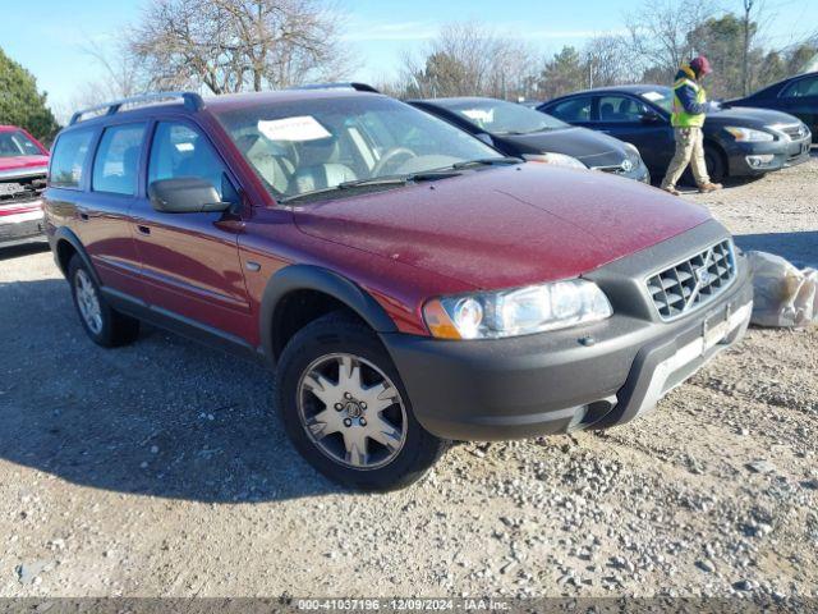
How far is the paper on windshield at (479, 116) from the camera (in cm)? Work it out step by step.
Opposite edges: (461, 111), (493, 113)
Real size ~ 38.9 cm
Size in the image = sqrt((493 - 461)**2 + (113 - 111)**2) = 32 px
Focal length ~ 710 px
Distance from the camera = focal length * real size / size in the image = 710 * 38.9 / 32 = 863.1 cm
